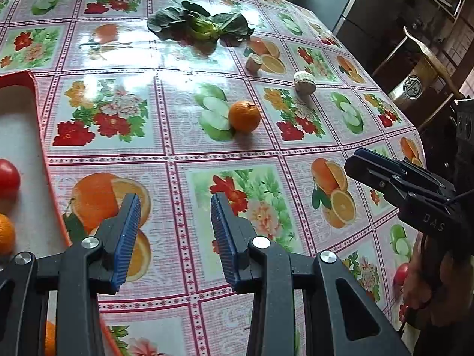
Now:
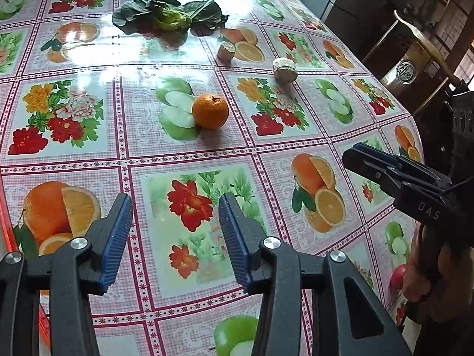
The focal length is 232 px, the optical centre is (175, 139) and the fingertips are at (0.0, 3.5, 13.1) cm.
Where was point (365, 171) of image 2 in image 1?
[369, 179]
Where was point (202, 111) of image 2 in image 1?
[238, 116]
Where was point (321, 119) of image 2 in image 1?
[336, 128]
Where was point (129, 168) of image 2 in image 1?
[175, 163]
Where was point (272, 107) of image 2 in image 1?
[294, 116]
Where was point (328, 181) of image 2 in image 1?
[341, 184]
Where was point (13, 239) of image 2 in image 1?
[63, 227]
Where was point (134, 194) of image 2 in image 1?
[180, 187]
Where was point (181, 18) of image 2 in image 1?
[214, 28]
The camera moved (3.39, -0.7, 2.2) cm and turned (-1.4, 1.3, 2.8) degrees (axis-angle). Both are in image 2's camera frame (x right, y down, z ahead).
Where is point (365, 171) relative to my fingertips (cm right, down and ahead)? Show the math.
Match in image 1: (369, 179)
Lens distortion: too large to triangulate
Depth by eye: about 13.9 cm
Right of the camera: about 15.5 cm
Down from the camera: about 2.7 cm
From the fingertips = (right, down, depth) - fingertips = (15.5, 2.7, 13.9) - (0.0, 3.5, 13.1) = (15.5, -0.8, 0.8) cm
Would closing now pinch that exact spot? no
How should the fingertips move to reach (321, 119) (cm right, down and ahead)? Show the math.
Match in image 1: (336, 128)
Lens distortion: too large to triangulate
Depth by eye: about 27.1 cm
Right of the camera: about 20.2 cm
Down from the camera: about -2.7 cm
From the fingertips = (right, down, depth) - fingertips = (20.2, -2.7, 27.1) - (0.0, 3.5, 13.1) = (20.2, -6.2, 14.0) cm
Would closing now pinch that exact spot? no
